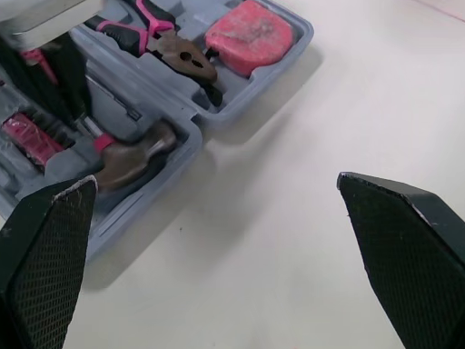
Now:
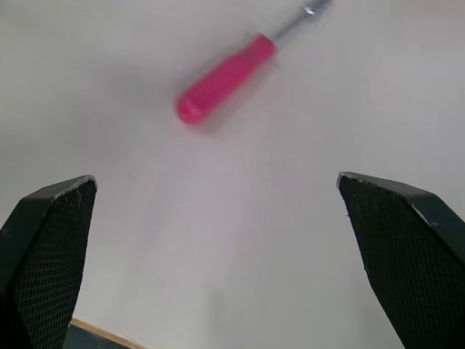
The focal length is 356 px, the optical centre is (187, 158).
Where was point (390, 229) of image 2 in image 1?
on the gripper
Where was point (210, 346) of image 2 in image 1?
out of view
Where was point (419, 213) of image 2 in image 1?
on the gripper
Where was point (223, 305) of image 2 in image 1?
out of view
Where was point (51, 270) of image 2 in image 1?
on the gripper
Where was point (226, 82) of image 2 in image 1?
out of view
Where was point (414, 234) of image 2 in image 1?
on the gripper
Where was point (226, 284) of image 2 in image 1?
out of view
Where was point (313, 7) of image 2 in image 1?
out of view
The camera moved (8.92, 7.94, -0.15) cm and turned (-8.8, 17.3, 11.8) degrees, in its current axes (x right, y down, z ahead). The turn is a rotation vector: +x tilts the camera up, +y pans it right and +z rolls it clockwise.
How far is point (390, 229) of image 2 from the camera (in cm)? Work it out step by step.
Same point in image 1: it moves with the camera, so can't triangulate
Estimated depth ≈ 7.7 cm
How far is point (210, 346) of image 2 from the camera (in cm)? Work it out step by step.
Same point in image 1: out of view, so can't triangulate
Estimated depth ≈ 18.4 cm
